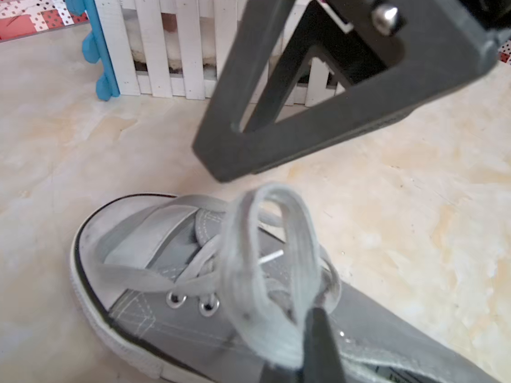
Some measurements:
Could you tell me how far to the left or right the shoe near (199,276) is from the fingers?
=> Left 0.048 m
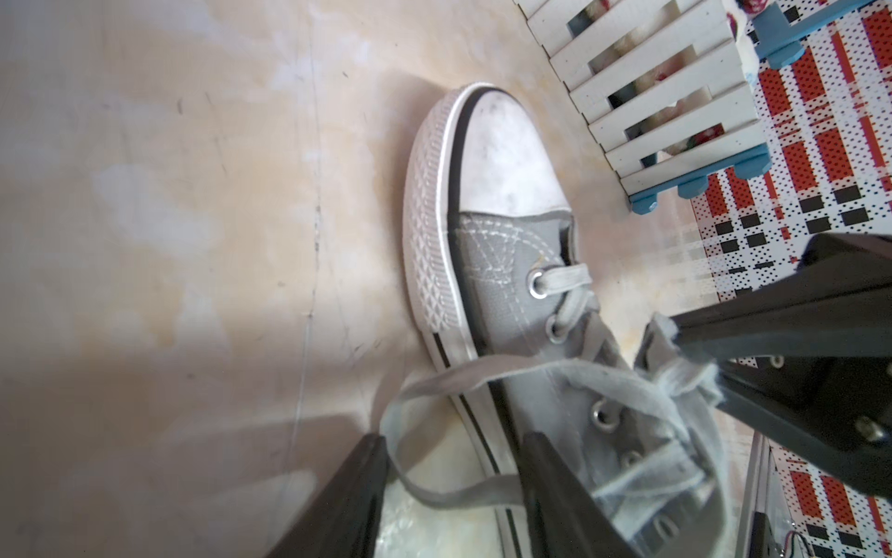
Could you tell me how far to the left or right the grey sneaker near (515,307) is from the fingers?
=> Right 0.021 m
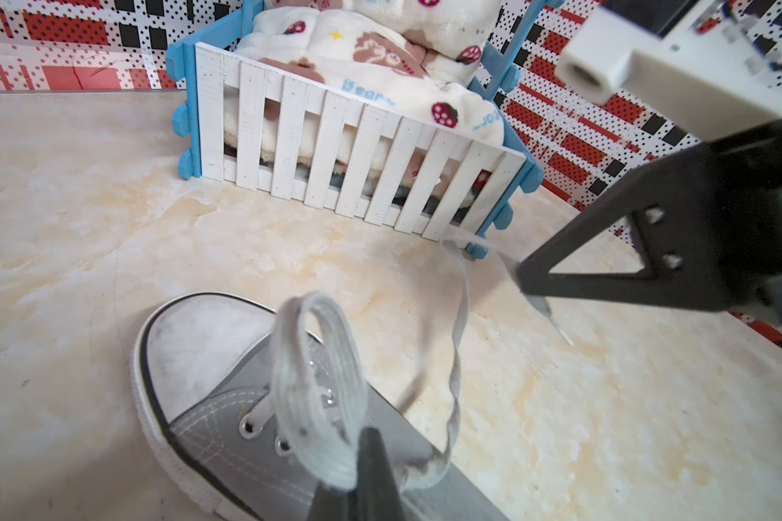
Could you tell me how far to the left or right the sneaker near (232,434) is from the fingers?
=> Left 0.049 m
